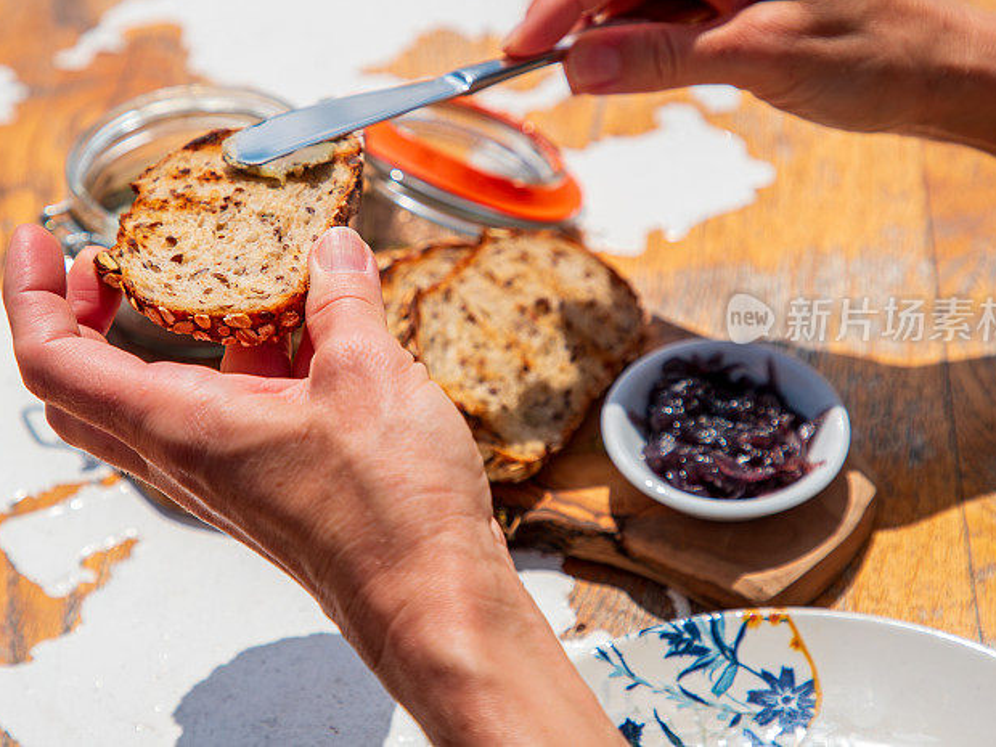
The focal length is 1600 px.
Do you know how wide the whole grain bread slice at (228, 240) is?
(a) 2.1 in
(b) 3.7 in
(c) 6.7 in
b
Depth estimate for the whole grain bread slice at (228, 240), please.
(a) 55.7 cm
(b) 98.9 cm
a
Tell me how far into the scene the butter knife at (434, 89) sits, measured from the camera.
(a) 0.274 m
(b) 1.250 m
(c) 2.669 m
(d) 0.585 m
d
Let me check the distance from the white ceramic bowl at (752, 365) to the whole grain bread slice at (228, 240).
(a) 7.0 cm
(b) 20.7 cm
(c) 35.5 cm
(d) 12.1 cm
b
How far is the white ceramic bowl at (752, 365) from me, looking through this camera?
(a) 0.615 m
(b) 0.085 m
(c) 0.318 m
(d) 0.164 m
a
